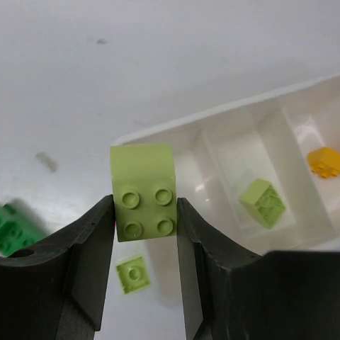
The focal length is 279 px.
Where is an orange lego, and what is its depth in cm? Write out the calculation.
Position in the image: (329, 161)
Edges: (324, 147), (334, 176)
Apparent size = √((334 - 324)² + (176 - 147)²) = 31 px
Real size ≈ 3.6 cm
Depth = focal length × real size / apparent size = 279 × 3.6 / 31 = 32.4 cm
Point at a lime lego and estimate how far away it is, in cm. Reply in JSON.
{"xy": [262, 203], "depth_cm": 29.5}
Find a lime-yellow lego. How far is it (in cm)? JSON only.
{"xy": [143, 191], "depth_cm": 14.2}
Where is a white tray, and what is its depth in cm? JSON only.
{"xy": [206, 127], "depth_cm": 28.2}
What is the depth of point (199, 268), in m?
0.064
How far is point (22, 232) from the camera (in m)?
0.268
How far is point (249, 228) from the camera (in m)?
0.313
